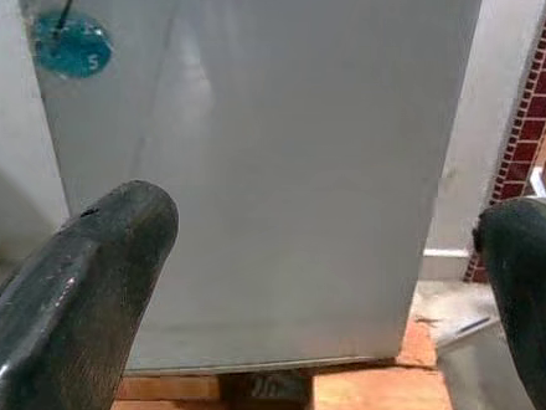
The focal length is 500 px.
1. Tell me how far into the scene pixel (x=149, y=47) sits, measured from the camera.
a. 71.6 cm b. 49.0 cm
b
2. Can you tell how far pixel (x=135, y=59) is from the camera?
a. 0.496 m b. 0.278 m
a
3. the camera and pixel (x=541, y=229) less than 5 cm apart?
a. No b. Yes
a
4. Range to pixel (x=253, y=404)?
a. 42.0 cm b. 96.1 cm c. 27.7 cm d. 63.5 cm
b
